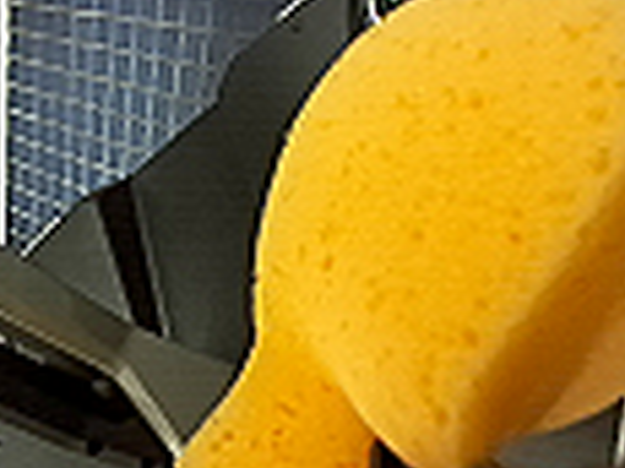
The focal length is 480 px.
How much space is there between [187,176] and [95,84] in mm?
528

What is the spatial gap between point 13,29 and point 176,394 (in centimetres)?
100.5

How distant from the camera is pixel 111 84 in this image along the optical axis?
849 mm

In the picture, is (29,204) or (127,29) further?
(29,204)

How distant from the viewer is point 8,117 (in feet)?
3.400

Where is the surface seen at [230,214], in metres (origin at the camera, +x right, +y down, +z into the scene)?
(-0.071, -0.017, 0.423)

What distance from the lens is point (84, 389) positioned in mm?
275

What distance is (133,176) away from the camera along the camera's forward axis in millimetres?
526

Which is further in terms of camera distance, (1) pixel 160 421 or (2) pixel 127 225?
(2) pixel 127 225

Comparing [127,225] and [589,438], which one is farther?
[127,225]

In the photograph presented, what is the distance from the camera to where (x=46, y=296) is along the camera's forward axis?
0.847 ft

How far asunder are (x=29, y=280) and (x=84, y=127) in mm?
738

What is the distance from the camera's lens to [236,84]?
1.176ft

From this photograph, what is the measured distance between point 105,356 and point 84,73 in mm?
773

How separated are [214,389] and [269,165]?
0.157m

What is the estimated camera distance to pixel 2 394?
23.2 centimetres

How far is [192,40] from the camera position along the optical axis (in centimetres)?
73.2

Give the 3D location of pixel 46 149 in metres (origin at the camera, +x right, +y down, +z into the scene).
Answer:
(-0.533, -0.169, 0.979)

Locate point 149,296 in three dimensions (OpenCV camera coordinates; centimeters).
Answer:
(-16.3, 6.3, 48.5)

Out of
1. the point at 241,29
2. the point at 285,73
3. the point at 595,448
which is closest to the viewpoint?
the point at 595,448

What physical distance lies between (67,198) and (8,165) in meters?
0.219

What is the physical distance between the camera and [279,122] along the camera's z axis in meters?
0.338

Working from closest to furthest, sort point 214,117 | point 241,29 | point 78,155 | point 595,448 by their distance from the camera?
1. point 595,448
2. point 214,117
3. point 241,29
4. point 78,155
